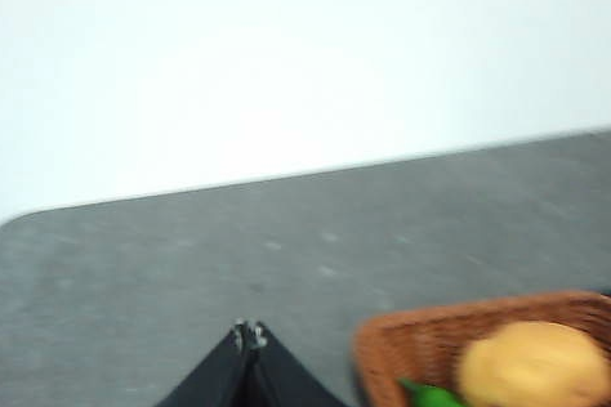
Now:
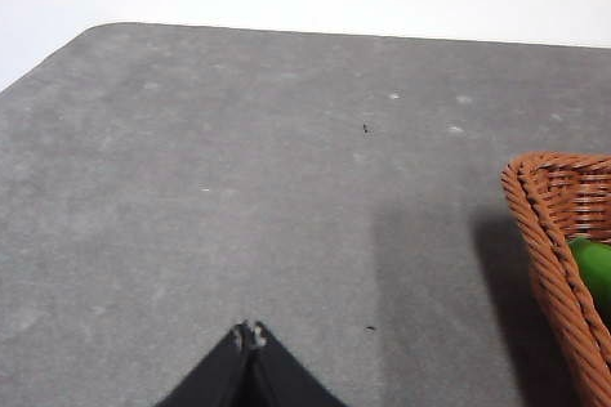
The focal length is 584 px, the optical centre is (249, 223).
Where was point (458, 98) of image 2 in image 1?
[326, 237]
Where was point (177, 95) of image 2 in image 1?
[90, 289]
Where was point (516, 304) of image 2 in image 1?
out of view
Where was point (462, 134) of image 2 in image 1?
[333, 276]
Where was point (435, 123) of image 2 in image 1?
[310, 268]
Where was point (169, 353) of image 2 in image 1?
out of view
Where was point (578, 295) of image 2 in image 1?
out of view
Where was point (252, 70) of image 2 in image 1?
[151, 244]
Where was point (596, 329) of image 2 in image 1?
out of view
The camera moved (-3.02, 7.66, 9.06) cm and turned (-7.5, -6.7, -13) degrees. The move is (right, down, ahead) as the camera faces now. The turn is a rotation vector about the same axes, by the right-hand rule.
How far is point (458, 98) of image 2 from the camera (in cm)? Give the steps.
Match in image 1: (326, 237)
Lens distortion: small
Corrected for the turn = (326, 237) rotated by (7.5, 6.7, 13) degrees = (400, 186)
Parallax in y = 186 - 98 = 88 px
Pixels from centre = 186 - 223 = -37 px
Depth = (focal length * move down - pixels from centre * move ahead) / parallax = (584 * 7.66 - (-37) * 9.06) / 88 = (4473.44 - (-335.22)) / 88 = 4808.66 / 88 = 54.6 cm
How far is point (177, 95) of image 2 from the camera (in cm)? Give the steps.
Match in image 1: (90, 289)
Lens distortion: small
Corrected for the turn = (90, 289) rotated by (7.5, 6.7, 13) degrees = (159, 183)
Parallax in y = 183 - 95 = 88 px
Pixels from centre = 183 - 223 = -40 px
Depth = (focal length * move down - pixels from centre * move ahead) / parallax = (584 * 7.66 - (-40) * 9.06) / 88 = (4473.44 - (-362.4)) / 88 = 4835.84 / 88 = 55.0 cm
